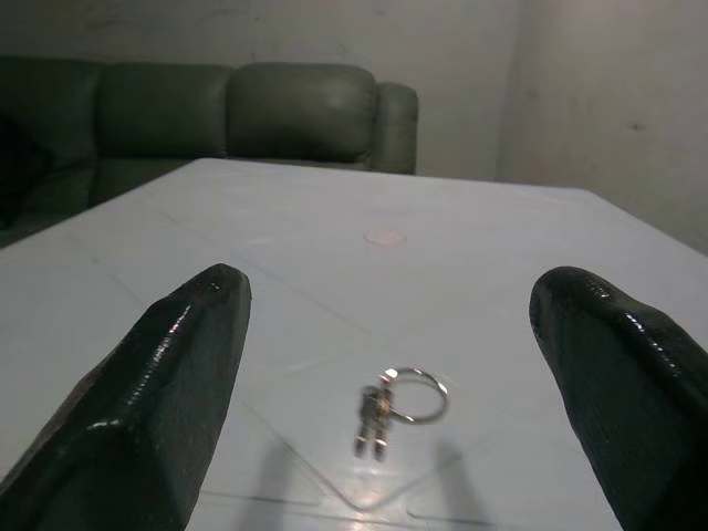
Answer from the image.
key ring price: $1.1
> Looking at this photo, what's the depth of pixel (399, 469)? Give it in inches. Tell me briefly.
Approximately 8.5 in.
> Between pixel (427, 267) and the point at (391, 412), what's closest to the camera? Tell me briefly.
I'd say the point at (391, 412).
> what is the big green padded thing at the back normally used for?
sitting on
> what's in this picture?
a metal ring with small metal pieces attached lies on a white table between two dark gripper fingers, with a green couch behind.
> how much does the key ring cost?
the key ring costs $1.1.
